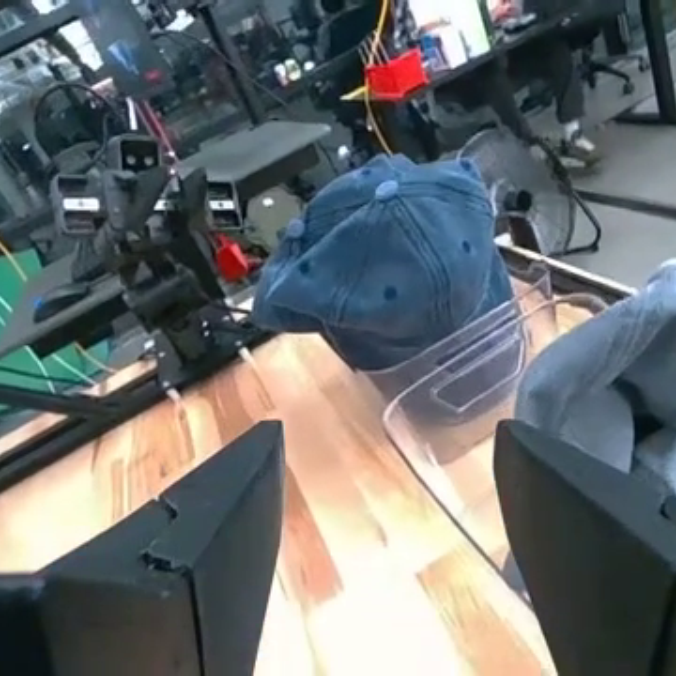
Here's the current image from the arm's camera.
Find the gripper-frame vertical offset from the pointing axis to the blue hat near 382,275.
down by 5.4 cm

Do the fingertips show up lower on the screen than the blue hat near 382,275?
yes

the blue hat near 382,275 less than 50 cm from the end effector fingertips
yes

